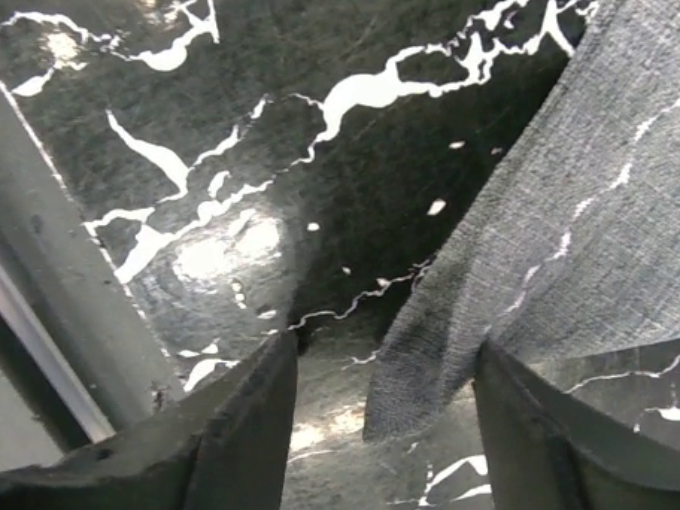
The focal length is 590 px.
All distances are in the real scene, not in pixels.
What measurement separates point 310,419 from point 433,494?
4.3cm

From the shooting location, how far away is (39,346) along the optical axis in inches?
6.44

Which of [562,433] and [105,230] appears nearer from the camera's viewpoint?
[562,433]

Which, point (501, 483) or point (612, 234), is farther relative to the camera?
point (612, 234)

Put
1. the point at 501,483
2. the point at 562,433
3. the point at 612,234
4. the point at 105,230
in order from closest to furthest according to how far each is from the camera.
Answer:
the point at 562,433 < the point at 501,483 < the point at 612,234 < the point at 105,230

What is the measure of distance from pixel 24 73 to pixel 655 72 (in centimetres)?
14.0

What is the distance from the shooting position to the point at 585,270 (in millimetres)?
131

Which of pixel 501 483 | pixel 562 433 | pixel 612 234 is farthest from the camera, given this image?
pixel 612 234

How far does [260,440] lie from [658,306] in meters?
0.10

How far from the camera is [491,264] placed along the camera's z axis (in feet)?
0.43

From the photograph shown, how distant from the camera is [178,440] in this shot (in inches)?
3.33

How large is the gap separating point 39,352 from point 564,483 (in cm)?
14.5

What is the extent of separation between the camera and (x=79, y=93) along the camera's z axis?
0.455 feet

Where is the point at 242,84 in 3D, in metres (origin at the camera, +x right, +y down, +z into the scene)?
(-0.022, -0.038, 0.134)

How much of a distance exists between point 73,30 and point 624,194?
0.417 feet

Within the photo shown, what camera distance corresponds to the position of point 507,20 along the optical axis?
12.4 cm

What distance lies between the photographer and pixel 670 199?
0.415ft

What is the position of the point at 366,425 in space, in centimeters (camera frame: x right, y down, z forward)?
(0.7, 4.6, 15.6)

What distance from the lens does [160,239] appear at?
0.487 ft

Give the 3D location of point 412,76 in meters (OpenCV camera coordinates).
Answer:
(0.016, -0.039, 0.130)

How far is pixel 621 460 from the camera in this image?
0.07 metres

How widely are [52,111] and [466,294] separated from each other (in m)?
0.10

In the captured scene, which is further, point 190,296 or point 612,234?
point 190,296
